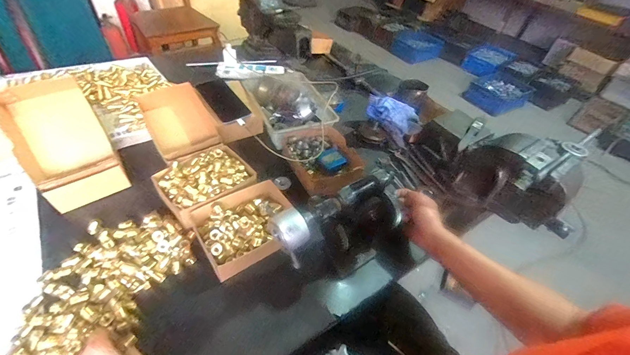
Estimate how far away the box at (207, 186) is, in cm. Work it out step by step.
Edges: (165, 204), (237, 154)
True size: about 16.8 cm
Apparent size = sqrt((237 - 165)^2 + (204 - 154)^2) = 88 px
Focal length: about 280 px
Distance = focal length * true size / apparent size = 280 * 16.8 / 88 = 53.5 cm
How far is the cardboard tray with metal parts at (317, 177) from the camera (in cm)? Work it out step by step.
Edges: (297, 133), (335, 194)
True size: about 16.0 cm
Apparent size = sqrt((335 - 297)^2 + (194 - 133)^2) = 72 px
Distance = focal length * true size / apparent size = 280 * 16.0 / 72 = 62.2 cm
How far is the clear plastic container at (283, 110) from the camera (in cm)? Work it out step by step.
Edges: (245, 79), (282, 149)
True size: about 20.9 cm
Apparent size = sqrt((282 - 245)^2 + (149 - 79)^2) = 79 px
Distance = focal length * true size / apparent size = 280 * 20.9 / 79 = 74.1 cm
